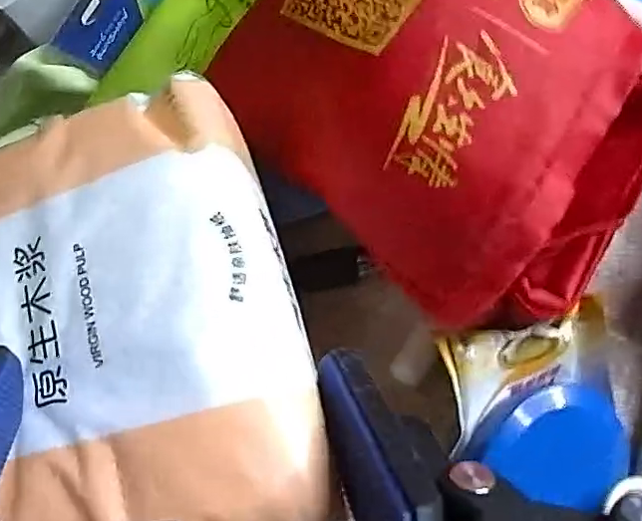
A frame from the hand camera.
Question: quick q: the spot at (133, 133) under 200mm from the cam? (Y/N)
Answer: Y

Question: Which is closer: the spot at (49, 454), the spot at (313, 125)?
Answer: the spot at (49, 454)

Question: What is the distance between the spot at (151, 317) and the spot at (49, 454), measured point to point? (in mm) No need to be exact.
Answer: 32mm

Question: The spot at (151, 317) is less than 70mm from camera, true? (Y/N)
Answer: N

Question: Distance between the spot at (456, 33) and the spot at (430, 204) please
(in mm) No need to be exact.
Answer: 40mm

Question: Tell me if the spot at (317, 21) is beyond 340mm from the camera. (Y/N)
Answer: N

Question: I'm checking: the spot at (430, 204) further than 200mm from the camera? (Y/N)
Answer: N

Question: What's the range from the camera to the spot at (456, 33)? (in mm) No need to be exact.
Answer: 134mm

